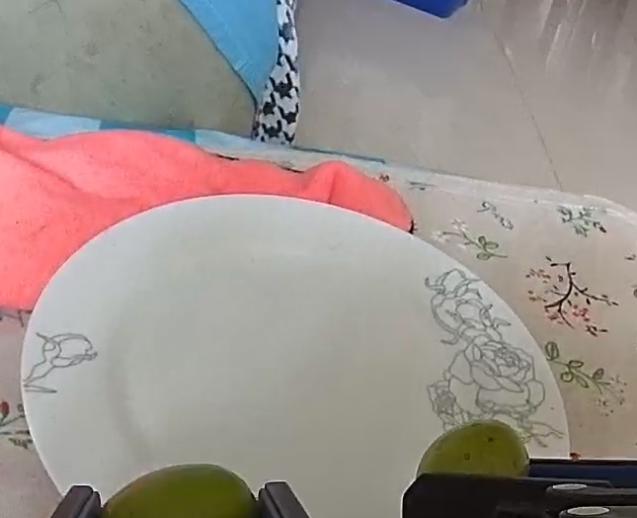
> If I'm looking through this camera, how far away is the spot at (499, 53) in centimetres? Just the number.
166.0
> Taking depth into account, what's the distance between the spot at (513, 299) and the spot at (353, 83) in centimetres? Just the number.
102.7
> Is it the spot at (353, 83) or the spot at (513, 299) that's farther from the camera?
spot at (353, 83)
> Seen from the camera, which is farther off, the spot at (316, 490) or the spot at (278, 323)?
spot at (278, 323)
